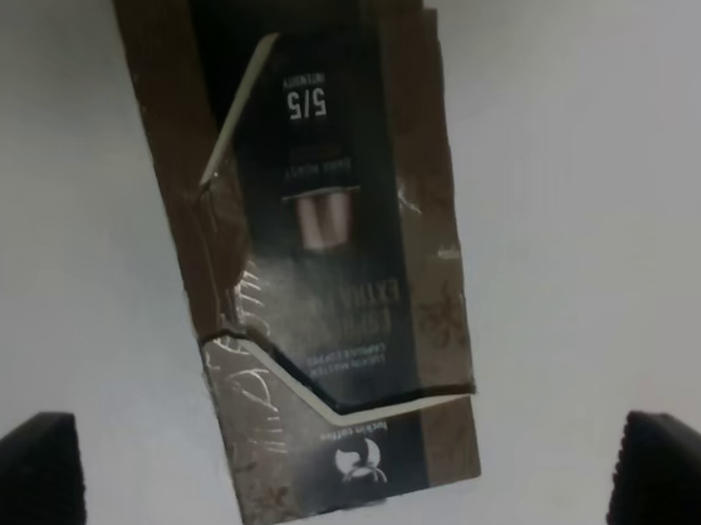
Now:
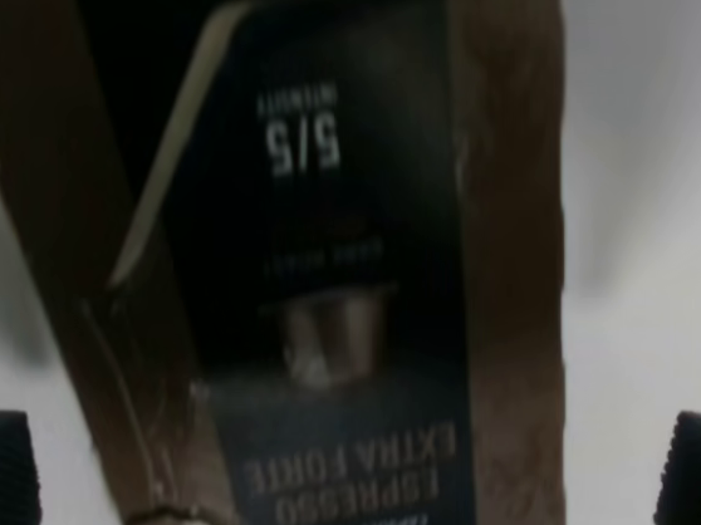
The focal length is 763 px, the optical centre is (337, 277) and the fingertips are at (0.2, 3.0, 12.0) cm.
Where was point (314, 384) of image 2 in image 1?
[314, 247]
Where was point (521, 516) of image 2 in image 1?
[443, 346]
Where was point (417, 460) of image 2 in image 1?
[377, 303]
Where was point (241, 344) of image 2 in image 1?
[273, 221]
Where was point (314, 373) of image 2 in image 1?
[314, 239]
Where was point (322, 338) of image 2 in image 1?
[318, 216]
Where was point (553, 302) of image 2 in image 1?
[449, 202]
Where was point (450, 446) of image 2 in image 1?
[395, 294]
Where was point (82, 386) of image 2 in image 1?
[181, 249]
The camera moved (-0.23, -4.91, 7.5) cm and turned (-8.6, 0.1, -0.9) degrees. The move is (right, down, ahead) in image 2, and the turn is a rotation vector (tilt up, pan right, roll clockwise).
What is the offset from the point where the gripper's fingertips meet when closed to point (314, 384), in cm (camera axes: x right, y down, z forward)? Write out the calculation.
Same point in image 1: (314, 247)
Lens distortion: small
With the camera's turn undone = (314, 247) rotated by (8.6, -0.1, 0.9) degrees = (314, 130)
Shift in y = 130 - 384 = -254 px
Pixels from centre = 130 - 277 = -147 px
Depth = (focal length × move down - pixels from centre × move ahead) / shift = (763 × (-4.91) - (-147) × 7.5) / (-254) = (-3746.33 - (-1102.5)) / (-254) = -2643.83 / (-254) = 10.4 cm
Right of the camera = (x - centre x) × depth / focal length = (314 - 337) × 10.4 / 763 = -0.3 cm
Down from the camera = (y - centre y) × depth / focal length = (384 - 277) × 10.4 / 763 = 1.5 cm
Offset = (right, down, depth) - fingertips = (-0.3, 1.5, 10.4) - (0.2, 3.0, 12.0) = (-0.5, -1.5, -1.6) cm
Is that point where the fingertips would close? no
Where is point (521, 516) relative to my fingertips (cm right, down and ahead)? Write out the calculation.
Same point in image 1: (443, 346)
Lens distortion: small
With the camera's turn undone = (443, 346) rotated by (8.6, -0.1, 0.9) degrees = (441, 233)
Shift in y = 233 - 516 = -283 px
Pixels from centre = 233 - 277 = -44 px
Depth = (focal length × move down - pixels from centre × move ahead) / shift = (763 × (-4.91) - (-44) × 7.5) / (-283) = (-3746.33 - (-330)) / (-283) = -3416.33 / (-283) = 12.1 cm
Right of the camera = (x - centre x) × depth / focal length = (521 - 337) × 12.1 / 763 = 2.9 cm
Down from the camera = (y - centre y) × depth / focal length = (516 - 277) × 12.1 / 763 = 3.8 cm
Offset = (right, down, depth) - fingertips = (2.9, 3.8, 12.1) - (0.2, 3.0, 12.0) = (2.7, 0.8, 0.1) cm
Is that point where the fingertips would close? maybe
